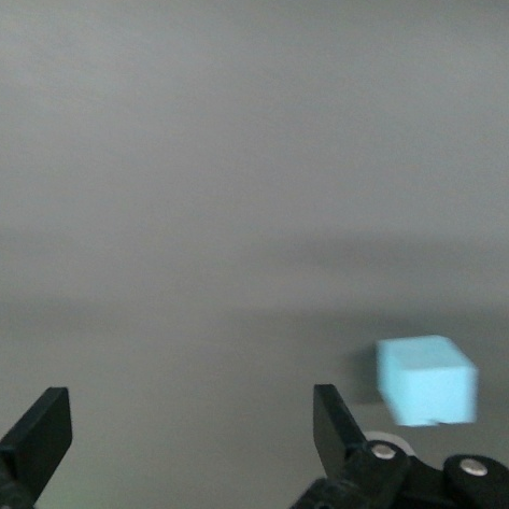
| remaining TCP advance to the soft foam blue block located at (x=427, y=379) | 193 mm |
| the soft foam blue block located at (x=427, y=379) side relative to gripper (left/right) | right |
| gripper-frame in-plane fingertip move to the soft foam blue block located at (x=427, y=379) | right: 192 mm / down: 63 mm |
